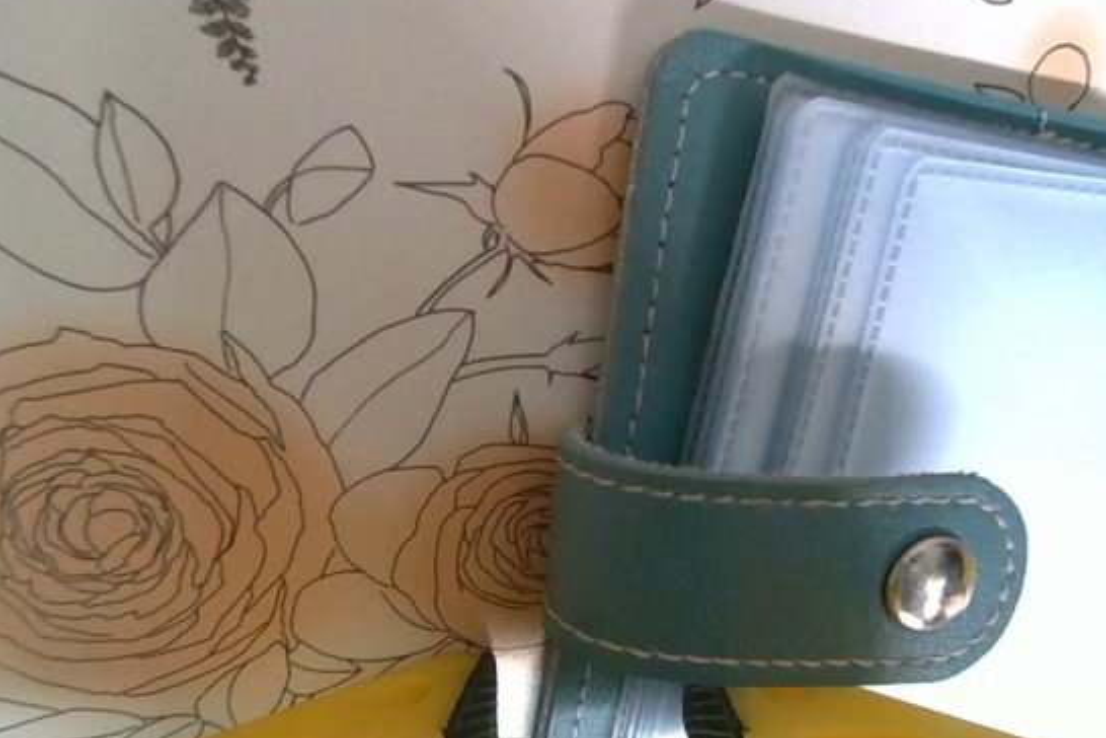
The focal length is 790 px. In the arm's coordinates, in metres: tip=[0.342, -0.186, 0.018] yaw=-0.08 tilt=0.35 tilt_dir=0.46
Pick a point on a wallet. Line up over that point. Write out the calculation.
Wallet: pixel (916, 315)
Going straight down, the gripper lands at: (598, 683)
Offset right in the image: about 0.034 m
Offset up in the image: about 0.044 m
Image right, in the arm's axes = (cos(yaw), sin(yaw)) = (cos(-0.08), sin(-0.08)) = (0.997, -0.080)
Image up, in the arm's axes = (-sin(yaw), cos(yaw)) = (0.080, 0.997)
Move = offset right * image right + offset up * image up = 0.034 * (0.997, -0.080) + 0.044 * (0.080, 0.997) = (0.037, 0.041) m
Goal = tip + move = (0.342, -0.186) + (0.037, 0.041) = (0.379, -0.145) m
Length of the move = sqrt(0.037^2 + 0.041^2) = 0.055 m
Lined up already (within 0.02 m)? 0.055 >= 0.02, so no
